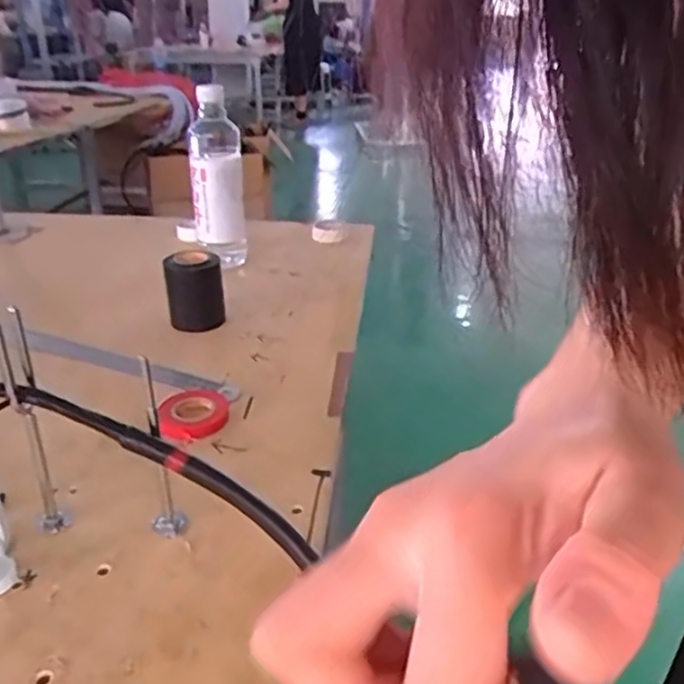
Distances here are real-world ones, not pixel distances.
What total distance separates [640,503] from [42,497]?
44.2 cm

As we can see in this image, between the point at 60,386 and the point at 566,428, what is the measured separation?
0.501 meters

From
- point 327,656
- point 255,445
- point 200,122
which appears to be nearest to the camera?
point 327,656

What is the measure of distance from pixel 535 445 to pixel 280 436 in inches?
15.04

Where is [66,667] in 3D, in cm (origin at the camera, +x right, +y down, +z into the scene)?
(-14.8, 17.5, 36.0)

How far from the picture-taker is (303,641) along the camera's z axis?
0.162 meters

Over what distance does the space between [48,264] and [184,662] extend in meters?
0.801

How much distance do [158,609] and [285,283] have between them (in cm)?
51.6

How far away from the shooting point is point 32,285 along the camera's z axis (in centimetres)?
94.2

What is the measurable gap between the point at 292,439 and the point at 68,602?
0.209 m

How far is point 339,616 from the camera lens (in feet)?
0.544

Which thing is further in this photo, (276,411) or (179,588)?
(276,411)

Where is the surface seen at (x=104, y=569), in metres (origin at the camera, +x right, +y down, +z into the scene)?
(-0.150, 0.143, 0.423)

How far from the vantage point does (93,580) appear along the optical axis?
0.413 metres

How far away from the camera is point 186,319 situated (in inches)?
28.78

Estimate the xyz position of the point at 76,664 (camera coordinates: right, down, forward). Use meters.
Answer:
(-0.143, 0.174, 0.362)

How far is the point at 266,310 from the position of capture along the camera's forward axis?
777mm

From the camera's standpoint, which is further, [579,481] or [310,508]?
[310,508]

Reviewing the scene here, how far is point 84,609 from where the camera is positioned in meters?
0.394

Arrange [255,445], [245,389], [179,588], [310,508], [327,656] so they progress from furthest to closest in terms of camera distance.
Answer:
[245,389]
[255,445]
[310,508]
[179,588]
[327,656]

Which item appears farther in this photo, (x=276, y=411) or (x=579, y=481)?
(x=276, y=411)

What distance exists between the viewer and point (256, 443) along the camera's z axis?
1.788 ft

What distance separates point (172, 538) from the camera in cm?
44.6
